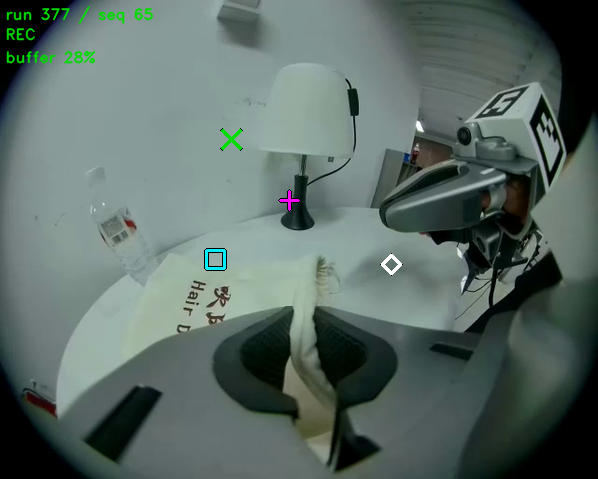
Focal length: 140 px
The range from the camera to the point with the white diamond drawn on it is 11.7 in.
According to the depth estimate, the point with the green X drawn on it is 10.6 in from the camera.
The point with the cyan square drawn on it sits 10.8 in from the camera.
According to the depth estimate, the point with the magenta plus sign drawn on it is 19.0 in from the camera.
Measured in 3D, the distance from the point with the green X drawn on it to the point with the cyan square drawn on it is 10.9 in.
